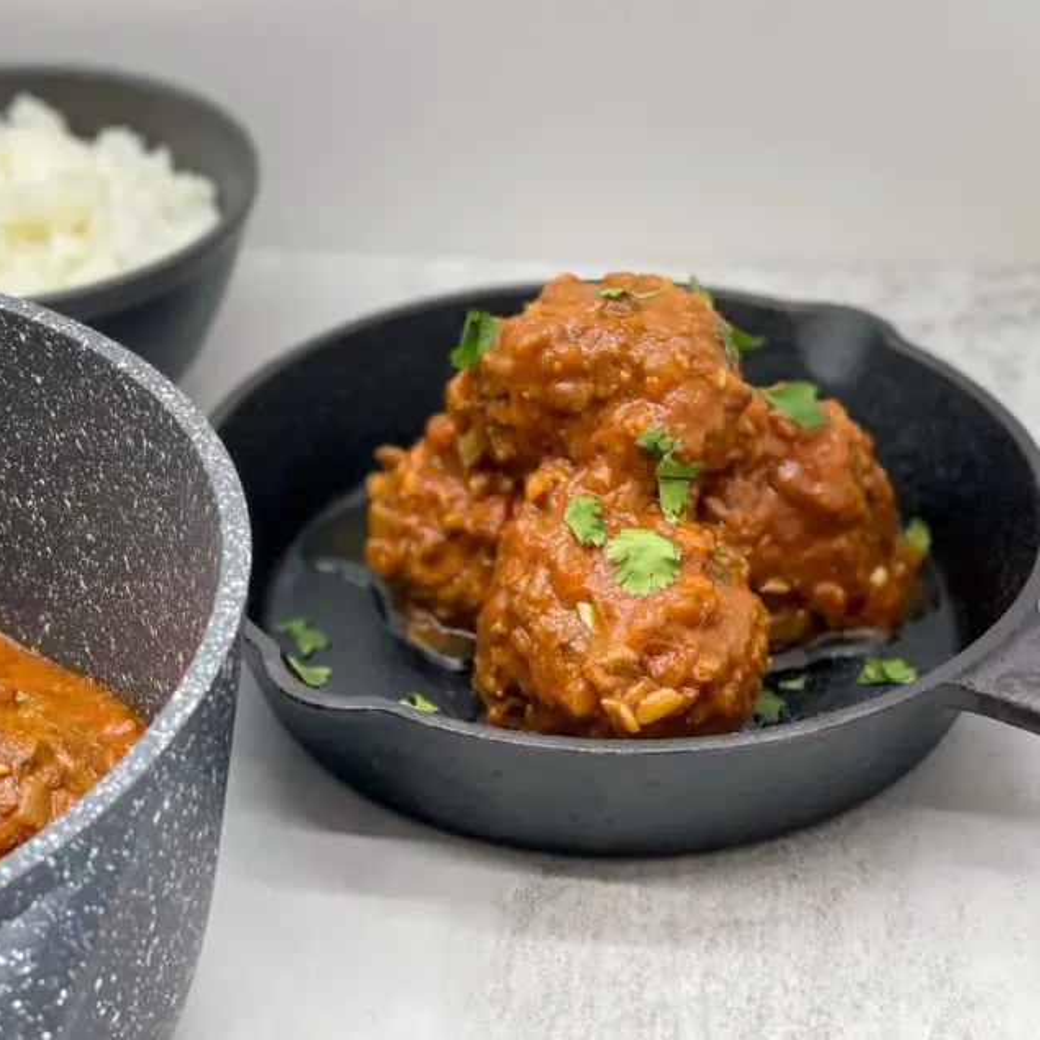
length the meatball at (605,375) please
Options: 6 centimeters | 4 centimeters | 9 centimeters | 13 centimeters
6 centimeters
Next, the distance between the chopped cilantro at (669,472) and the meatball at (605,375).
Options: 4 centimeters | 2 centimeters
2 centimeters
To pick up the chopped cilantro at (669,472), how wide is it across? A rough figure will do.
1 centimeter.
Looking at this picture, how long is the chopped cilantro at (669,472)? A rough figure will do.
2 centimeters.
